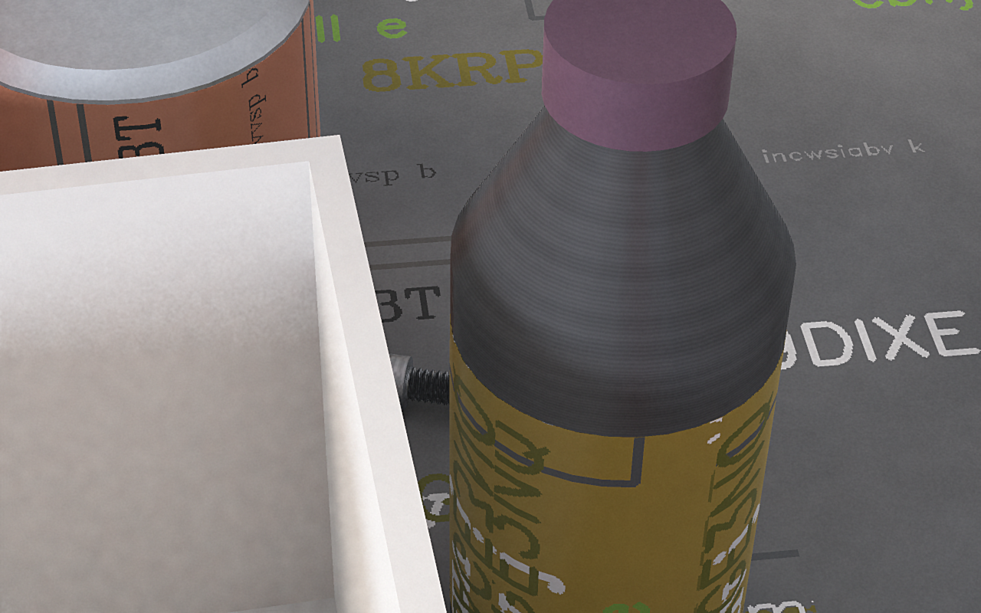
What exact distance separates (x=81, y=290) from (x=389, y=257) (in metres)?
0.159

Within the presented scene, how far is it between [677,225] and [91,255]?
0.102 metres

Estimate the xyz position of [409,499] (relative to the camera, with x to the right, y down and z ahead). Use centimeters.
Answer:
(-1.2, 2.8, 29.6)

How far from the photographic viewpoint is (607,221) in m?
0.328

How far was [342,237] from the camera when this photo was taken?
337 millimetres

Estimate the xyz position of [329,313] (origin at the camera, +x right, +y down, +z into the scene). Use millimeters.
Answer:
(-27, 1, 347)

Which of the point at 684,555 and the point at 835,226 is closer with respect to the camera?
the point at 684,555

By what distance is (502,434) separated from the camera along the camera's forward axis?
1.166ft

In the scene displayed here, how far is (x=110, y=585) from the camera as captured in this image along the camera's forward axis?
1.361 feet

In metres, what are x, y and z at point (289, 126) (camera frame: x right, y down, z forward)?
(-0.040, -0.036, 0.414)

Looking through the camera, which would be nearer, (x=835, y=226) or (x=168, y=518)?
(x=168, y=518)

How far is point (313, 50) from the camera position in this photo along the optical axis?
420mm

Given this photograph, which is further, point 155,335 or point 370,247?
point 370,247

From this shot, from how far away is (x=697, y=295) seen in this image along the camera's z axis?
332 millimetres

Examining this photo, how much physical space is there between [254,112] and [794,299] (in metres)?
0.161

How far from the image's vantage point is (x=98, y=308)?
0.364m

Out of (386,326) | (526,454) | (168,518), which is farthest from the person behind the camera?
(386,326)

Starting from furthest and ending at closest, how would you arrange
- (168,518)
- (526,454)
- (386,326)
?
(386,326) → (168,518) → (526,454)

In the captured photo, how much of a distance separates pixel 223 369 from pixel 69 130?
0.055 m

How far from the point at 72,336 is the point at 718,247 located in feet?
0.383

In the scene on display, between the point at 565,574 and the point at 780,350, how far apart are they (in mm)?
56

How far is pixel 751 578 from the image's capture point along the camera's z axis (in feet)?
1.444

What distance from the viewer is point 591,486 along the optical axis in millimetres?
353
